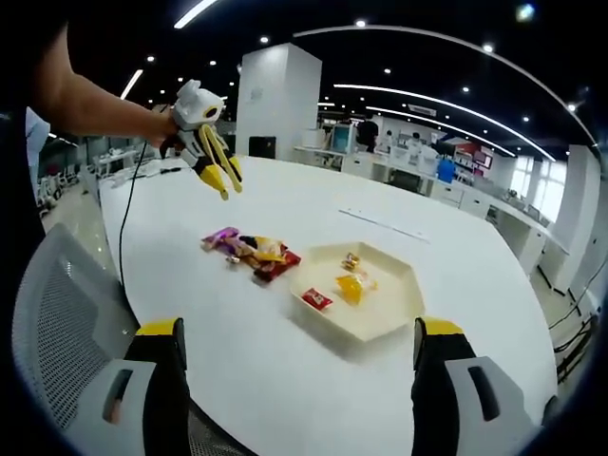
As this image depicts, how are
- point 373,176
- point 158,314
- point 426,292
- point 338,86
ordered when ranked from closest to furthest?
point 158,314 → point 426,292 → point 373,176 → point 338,86

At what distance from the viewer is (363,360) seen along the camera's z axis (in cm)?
19.7

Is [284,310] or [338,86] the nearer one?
[284,310]

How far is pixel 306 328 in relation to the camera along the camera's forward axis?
0.788ft

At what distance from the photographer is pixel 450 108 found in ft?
11.683

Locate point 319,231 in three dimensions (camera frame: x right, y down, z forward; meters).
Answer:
(0.046, -0.001, 0.484)

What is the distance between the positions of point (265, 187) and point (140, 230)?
1.615 feet

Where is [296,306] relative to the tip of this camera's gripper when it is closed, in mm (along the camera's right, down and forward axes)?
(-17, 51, 145)

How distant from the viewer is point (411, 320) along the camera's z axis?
22.2 cm

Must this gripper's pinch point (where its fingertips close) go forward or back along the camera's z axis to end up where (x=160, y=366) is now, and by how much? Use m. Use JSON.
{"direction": "back", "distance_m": 0.076}

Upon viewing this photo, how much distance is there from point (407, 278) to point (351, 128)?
7.667ft

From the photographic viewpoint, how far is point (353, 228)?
1.683ft

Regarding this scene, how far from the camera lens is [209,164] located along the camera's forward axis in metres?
0.291

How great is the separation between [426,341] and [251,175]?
995mm

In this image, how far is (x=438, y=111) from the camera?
4.082 metres

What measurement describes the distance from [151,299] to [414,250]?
555 mm

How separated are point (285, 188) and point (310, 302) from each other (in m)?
0.596

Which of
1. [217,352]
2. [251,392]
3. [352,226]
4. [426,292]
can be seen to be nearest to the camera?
[251,392]

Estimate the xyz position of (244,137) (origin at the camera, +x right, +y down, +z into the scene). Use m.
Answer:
(-0.940, -1.589, 3.022)

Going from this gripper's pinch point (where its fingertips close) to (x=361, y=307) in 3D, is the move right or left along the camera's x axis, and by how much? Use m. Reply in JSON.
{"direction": "right", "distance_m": 0.078}

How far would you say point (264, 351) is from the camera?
20.2cm

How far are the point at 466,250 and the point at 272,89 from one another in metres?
3.124

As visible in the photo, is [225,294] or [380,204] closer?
[225,294]

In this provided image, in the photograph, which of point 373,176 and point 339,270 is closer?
point 339,270

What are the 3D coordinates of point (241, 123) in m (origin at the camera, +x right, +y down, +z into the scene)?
(-1.000, -1.851, 2.958)

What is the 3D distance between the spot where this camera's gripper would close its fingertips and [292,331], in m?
0.130

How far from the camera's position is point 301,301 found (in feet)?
0.808
